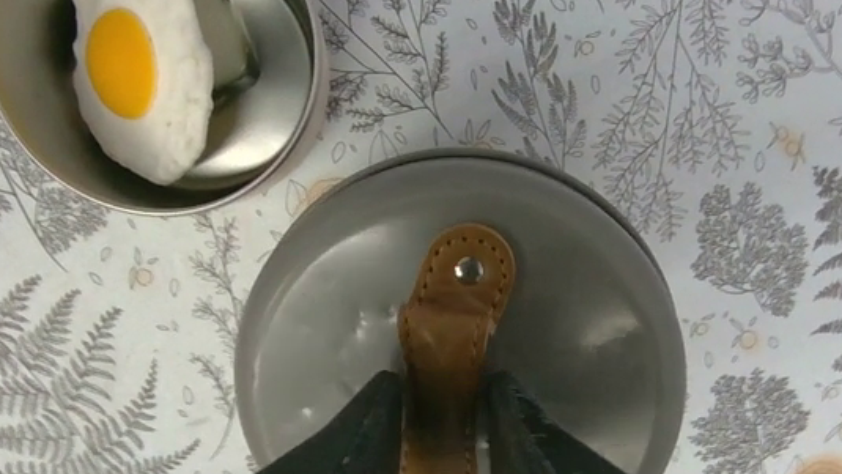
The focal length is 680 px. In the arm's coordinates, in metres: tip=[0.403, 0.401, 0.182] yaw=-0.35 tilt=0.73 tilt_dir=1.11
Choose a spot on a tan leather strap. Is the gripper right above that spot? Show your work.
Tan leather strap: at (452, 309)
Going straight down, the gripper lands at: (443, 384)
Gap right in the image ~ 0.002 m
Gap up in the image ~ 0.019 m
Image right, in the arm's axes = (cos(yaw), sin(yaw)) = (cos(-0.35), sin(-0.35)) = (0.939, -0.343)
Image up, in the arm's axes = (-sin(yaw), cos(yaw)) = (0.343, 0.939)
Move = gap right * image right + gap up * image up = 0.002 * (0.939, -0.343) + 0.019 * (0.343, 0.939) = (0.008, 0.017) m
New position = tip + move = (0.403, 0.401) + (0.008, 0.017) = (0.411, 0.418) m
Distance to move = sqrt(0.008**2 + 0.017**2) = 0.019 m
Lined up (within 0.02 m)? 0.019 < 0.02, so yes
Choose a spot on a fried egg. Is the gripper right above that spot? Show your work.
Fried egg: at (142, 52)
Going straight down, the gripper lands at: (443, 384)
Gap right in the image ~ -0.098 m
Gap up in the image ~ 0.094 m
Image right, in the arm's axes = (cos(yaw), sin(yaw)) = (cos(-0.35), sin(-0.35)) = (0.939, -0.343)
Image up, in the arm's axes = (-sin(yaw), cos(yaw)) = (0.343, 0.939)
Move = gap right * image right + gap up * image up = -0.098 * (0.939, -0.343) + 0.094 * (0.343, 0.939) = (-0.060, 0.122) m
New position = tip + move = (0.403, 0.401) + (-0.060, 0.122) = (0.343, 0.523) m
Distance to move = sqrt((-0.060)**2 + 0.122**2) = 0.136 m
Lined up (within 0.02 m)? 0.136 >= 0.02, so no
